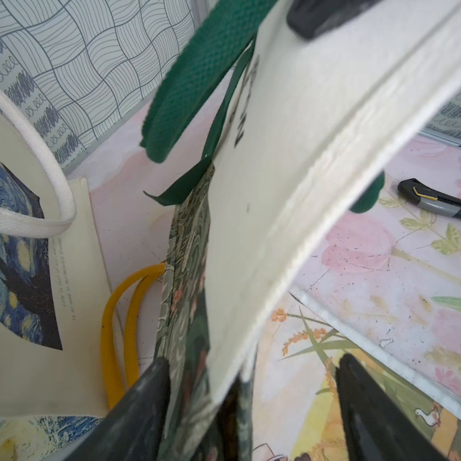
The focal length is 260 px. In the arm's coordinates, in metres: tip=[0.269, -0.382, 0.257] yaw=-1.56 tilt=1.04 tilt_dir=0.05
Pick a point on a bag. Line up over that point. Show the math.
Bag: pixel (332, 100)
Going straight down, the gripper lands at: (268, 391)
Error right in the image ≈ 0.023 m
Error up in the image ≈ 0.046 m
Image right, in the arm's axes = (cos(yaw), sin(yaw)) = (cos(-1.56), sin(-1.56)) = (0.011, -1.000)
Image up, in the arm's axes = (-sin(yaw), cos(yaw)) = (1.000, 0.011)
Move = error right × image right + error up × image up = 0.023 × (0.011, -1.000) + 0.046 × (1.000, 0.011) = (0.046, -0.022) m
New position = tip + move = (0.269, -0.382) + (0.046, -0.022) = (0.315, -0.404) m
Length of the move = √(0.046² + (-0.022)²) = 0.051 m
Lined up already (within 0.02 m)? 0.051 ≥ 0.02, so no
